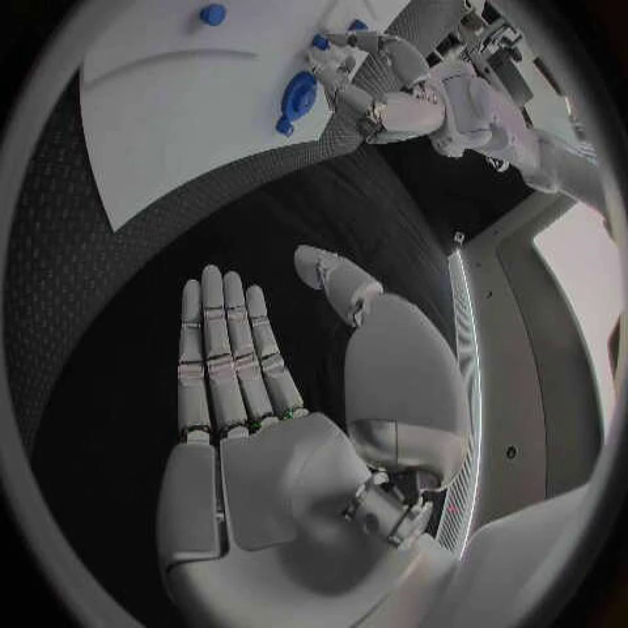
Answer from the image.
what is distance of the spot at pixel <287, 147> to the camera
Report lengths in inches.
Roughly 10 in.

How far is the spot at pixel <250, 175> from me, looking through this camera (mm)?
246 mm, roughly.

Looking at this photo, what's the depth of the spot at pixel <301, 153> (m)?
The spot at pixel <301, 153> sits about 0.33 m away.

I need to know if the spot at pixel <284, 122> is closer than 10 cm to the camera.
No.

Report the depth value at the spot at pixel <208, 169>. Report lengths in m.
It's roughly 0.16 m from the lens.

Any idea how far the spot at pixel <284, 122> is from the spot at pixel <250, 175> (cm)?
They're about 9 cm apart.

